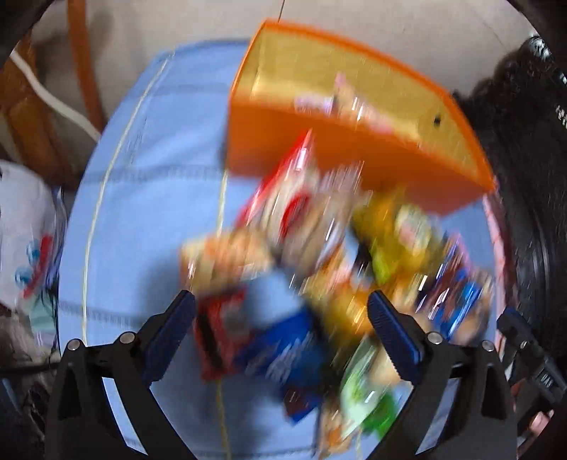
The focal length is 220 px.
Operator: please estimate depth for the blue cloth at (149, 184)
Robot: About 9 inches
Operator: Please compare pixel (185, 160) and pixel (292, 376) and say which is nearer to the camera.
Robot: Pixel (292, 376)
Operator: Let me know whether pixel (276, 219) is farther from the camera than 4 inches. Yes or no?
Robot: Yes
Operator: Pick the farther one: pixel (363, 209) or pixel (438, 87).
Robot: Pixel (438, 87)
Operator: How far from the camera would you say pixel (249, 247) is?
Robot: About 8 inches
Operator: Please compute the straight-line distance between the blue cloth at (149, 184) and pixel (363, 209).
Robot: About 10 inches
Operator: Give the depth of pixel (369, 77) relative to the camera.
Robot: About 11 inches
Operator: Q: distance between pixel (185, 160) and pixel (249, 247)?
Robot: About 6 inches
